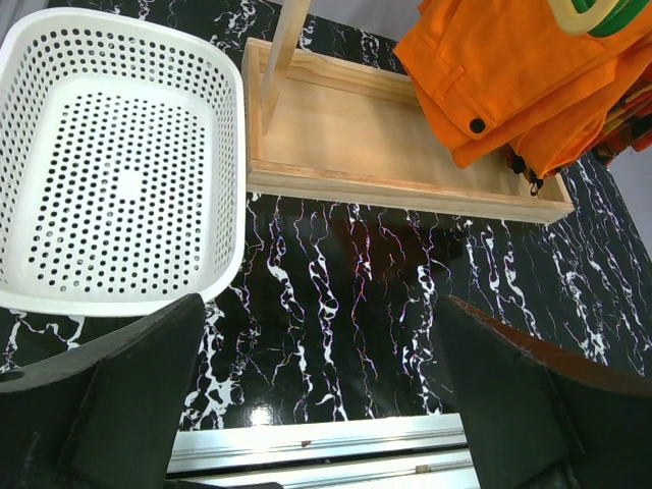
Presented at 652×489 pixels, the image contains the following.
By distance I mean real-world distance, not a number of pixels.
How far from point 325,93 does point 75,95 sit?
0.358 meters

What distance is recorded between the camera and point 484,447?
106 millimetres

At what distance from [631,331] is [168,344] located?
0.830 m

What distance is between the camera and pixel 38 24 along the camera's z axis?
425mm

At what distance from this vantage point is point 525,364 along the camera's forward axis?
85 millimetres

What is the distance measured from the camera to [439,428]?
1.597 ft

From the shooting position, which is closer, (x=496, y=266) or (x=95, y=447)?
(x=95, y=447)

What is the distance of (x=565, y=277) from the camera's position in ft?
2.256

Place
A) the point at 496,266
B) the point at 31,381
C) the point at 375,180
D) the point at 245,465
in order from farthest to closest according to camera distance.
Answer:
the point at 496,266 → the point at 375,180 → the point at 245,465 → the point at 31,381

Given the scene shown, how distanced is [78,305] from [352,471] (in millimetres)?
322

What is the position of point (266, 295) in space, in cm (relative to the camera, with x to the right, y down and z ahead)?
(-7.3, 5.7, 47.8)

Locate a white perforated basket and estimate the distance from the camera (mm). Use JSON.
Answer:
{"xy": [228, 153], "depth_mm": 471}

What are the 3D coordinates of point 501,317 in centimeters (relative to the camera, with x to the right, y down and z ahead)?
(26.4, 10.5, 59.8)

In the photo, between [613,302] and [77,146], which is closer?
[77,146]

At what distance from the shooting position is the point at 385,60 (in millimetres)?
764

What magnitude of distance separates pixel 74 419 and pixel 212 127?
0.516 meters

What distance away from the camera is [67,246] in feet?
1.363

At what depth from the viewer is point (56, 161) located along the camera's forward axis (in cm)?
44.8
